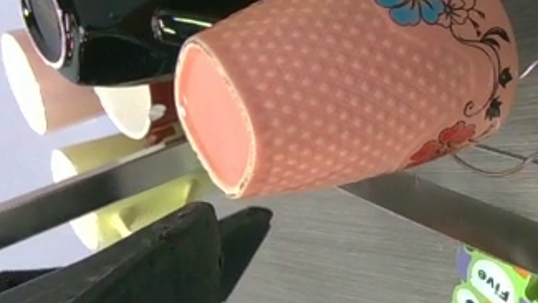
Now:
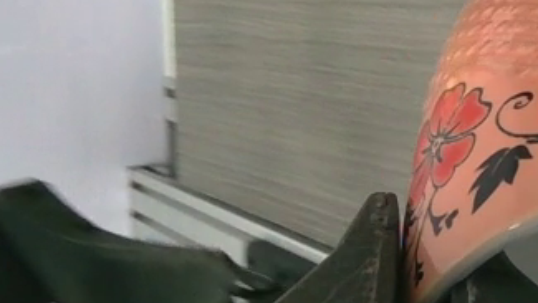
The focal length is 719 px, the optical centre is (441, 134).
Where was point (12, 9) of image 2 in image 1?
[50, 252]
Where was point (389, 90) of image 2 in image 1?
[295, 291]
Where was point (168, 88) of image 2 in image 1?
hidden
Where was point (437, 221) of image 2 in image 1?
moved
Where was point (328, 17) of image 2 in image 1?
hidden
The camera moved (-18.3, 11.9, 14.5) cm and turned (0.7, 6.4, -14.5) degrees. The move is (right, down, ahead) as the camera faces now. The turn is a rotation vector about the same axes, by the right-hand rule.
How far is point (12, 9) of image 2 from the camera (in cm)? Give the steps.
In image 1: (50, 252)
Lens distortion: small
With the camera's turn undone = (50, 252) rotated by (-0.7, -6.4, 14.5) degrees = (-81, 150)
Shift in y = 150 − 9 = 141 px
Pixels from centre = 150 − 134 = 16 px
Depth = (focal length × move down − pixels from centre × move ahead) / shift = (719 × 11.9 − 16 × 14.5) / 141 = (8556.1 − 232) / 141 = 8324.1 / 141 = 59.0 cm
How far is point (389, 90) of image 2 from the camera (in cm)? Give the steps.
In image 1: (295, 291)
Lens distortion: small
With the camera's turn undone = (295, 291) rotated by (-0.7, -6.4, 14.5) degrees = (172, 252)
Shift in x = 172 − 389 = -217 px
Pixels from centre = 172 − 441 = -269 px
Depth = (focal length × move right − pixels from centre × move ahead) / shift = (719 × (-18.3) − (-269) × 14.5) / (-217) = (-13157.7 − (-3900.5)) / (-217) = -9257.2 / (-217) = 42.7 cm
